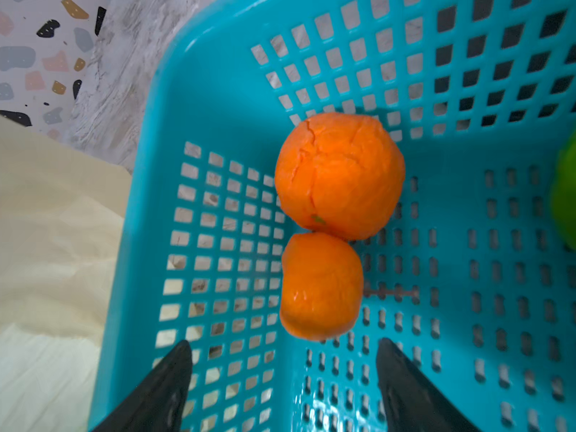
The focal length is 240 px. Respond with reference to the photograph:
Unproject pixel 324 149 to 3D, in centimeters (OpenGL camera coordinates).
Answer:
(1.6, 2.8, -10.8)

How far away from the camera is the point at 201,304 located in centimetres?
12.5

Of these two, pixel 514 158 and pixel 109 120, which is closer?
pixel 514 158

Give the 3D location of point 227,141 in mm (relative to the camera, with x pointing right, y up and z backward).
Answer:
(-34, 39, -136)

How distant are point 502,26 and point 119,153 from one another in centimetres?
39.9

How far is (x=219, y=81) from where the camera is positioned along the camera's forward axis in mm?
121

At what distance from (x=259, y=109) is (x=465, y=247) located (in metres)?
0.132

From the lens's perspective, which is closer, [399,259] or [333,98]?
[333,98]

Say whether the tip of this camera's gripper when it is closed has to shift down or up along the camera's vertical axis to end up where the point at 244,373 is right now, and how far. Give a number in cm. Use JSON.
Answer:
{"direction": "down", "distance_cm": 3.4}

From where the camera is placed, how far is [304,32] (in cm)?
10.3

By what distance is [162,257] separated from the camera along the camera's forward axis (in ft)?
0.353

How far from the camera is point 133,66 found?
361 mm

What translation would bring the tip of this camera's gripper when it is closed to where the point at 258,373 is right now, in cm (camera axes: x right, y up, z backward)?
(-1.5, -3.9, -5.1)

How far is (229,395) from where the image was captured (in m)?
0.133

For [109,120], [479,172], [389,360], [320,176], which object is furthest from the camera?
[109,120]

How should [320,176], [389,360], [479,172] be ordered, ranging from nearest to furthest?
1. [389,360]
2. [320,176]
3. [479,172]

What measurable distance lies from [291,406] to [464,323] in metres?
0.114

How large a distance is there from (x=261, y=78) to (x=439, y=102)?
0.087 meters

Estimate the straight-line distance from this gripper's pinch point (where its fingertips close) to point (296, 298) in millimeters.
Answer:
22

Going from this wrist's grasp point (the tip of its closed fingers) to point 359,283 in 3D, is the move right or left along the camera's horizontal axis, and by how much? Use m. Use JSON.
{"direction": "right", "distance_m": 0.037}

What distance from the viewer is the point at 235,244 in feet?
0.454

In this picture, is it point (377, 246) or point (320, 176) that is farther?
point (377, 246)

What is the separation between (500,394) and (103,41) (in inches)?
25.96

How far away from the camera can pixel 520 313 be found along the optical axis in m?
0.117

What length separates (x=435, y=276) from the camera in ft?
0.440

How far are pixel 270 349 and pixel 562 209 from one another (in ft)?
0.514

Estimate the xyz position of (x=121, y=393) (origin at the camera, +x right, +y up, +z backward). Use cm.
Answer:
(-6.5, -6.5, -9.4)
